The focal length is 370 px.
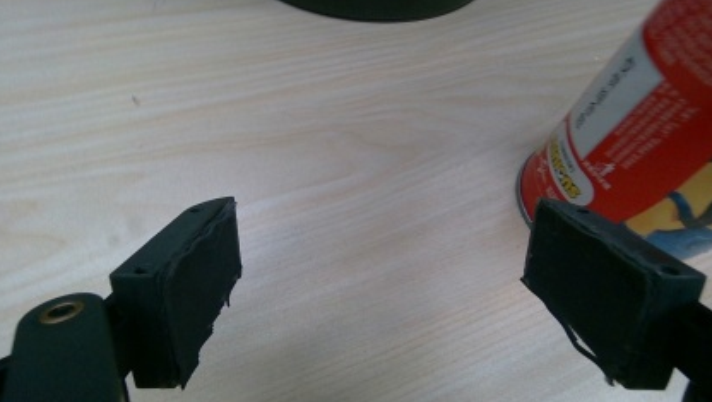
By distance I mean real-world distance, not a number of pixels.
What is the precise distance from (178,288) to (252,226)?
7.9 cm

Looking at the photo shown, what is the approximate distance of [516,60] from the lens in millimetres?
215

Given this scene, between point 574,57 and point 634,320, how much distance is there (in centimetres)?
20.5

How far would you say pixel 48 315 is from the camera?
2.36 inches

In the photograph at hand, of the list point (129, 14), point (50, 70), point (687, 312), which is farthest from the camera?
point (129, 14)

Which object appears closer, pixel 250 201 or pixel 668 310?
pixel 668 310

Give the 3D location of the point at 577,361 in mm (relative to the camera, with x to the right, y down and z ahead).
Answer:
(77, 56, 129)

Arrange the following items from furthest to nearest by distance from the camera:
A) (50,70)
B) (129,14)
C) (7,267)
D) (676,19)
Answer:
(129,14) → (50,70) → (7,267) → (676,19)

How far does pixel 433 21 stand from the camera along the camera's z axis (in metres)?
0.229

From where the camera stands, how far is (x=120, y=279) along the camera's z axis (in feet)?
0.206

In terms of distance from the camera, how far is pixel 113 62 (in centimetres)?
18.7

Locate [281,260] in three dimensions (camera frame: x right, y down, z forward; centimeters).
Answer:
(-2.8, 2.2, 13.9)

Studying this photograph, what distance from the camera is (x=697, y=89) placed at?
94mm

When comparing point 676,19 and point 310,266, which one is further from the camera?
point 310,266

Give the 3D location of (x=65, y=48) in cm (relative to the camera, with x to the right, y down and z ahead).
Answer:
(-15.0, -7.9, 18.9)

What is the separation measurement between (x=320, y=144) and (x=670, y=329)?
0.136m

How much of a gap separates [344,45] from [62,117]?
0.469 ft

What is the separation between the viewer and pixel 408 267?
0.142 meters

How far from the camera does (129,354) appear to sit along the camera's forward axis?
0.212 feet

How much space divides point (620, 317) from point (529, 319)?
0.072 meters

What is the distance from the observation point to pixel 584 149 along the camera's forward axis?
0.127 meters

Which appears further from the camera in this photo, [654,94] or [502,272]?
[502,272]

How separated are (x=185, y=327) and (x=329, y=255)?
76 mm
